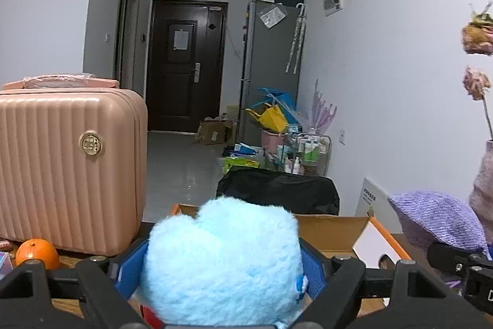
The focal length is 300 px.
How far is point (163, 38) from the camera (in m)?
4.302
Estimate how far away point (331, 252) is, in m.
0.479
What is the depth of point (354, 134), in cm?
161.3
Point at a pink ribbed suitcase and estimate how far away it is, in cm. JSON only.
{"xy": [51, 166], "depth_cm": 34.9}
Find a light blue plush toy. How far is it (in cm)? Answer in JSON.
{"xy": [223, 262], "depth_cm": 11.5}
